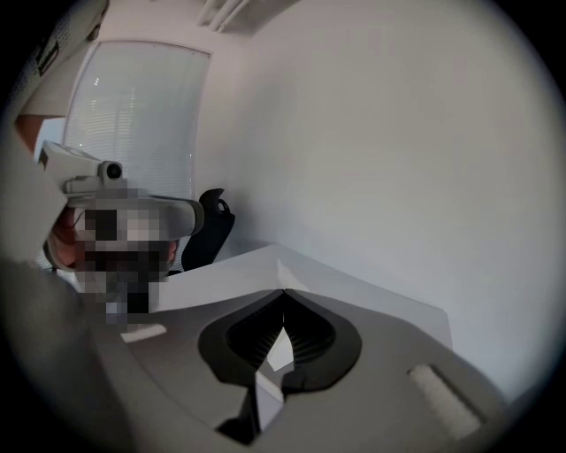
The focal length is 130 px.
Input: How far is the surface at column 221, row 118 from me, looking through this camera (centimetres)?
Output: 85.3 centimetres
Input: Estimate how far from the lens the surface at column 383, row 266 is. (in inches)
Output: 15.1 inches
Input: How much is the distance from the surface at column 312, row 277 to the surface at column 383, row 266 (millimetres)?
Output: 253 millimetres
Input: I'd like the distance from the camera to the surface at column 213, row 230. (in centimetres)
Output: 75.5 centimetres
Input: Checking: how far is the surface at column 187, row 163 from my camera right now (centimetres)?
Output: 86.5 centimetres
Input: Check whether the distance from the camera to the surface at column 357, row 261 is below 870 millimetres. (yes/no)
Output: Yes
